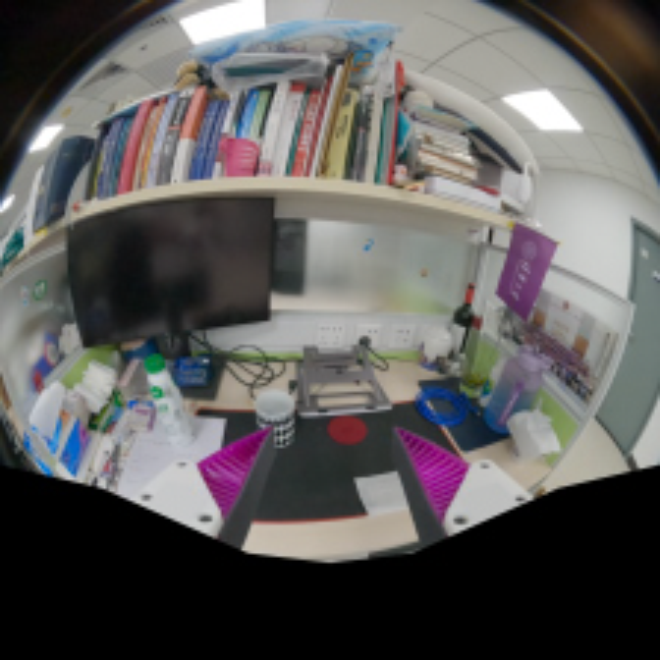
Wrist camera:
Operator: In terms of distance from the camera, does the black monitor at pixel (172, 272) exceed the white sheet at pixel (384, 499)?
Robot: Yes
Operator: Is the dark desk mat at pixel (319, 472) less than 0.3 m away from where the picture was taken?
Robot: No
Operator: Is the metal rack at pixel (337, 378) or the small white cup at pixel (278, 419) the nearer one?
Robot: The small white cup
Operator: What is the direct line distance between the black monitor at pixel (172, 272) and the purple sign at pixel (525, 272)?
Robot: About 812 mm
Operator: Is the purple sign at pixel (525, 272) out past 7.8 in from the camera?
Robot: Yes
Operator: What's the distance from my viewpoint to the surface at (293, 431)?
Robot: About 502 mm
